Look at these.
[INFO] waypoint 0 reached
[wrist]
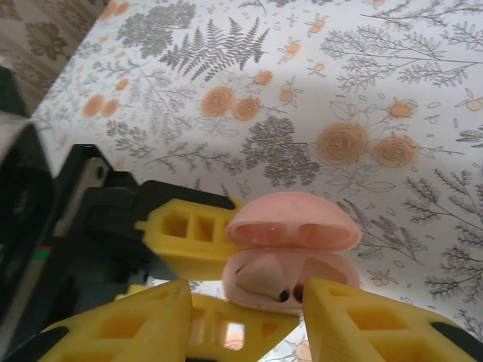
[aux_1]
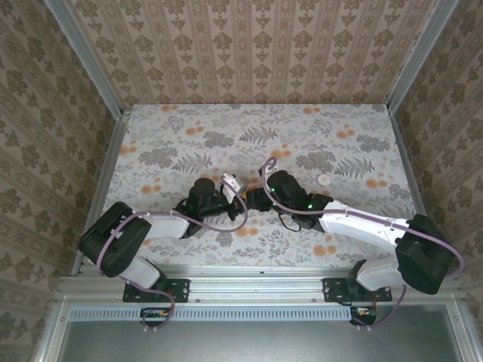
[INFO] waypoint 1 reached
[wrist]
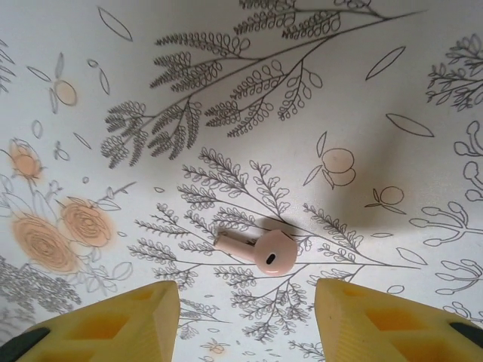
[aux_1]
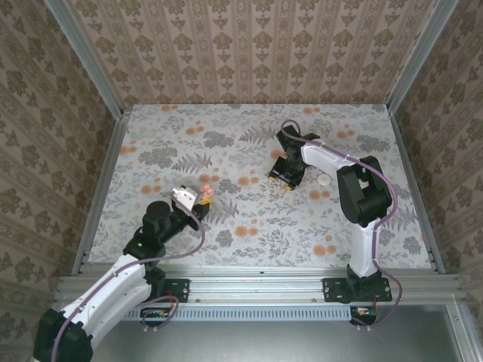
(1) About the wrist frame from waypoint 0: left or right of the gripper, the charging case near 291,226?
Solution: right
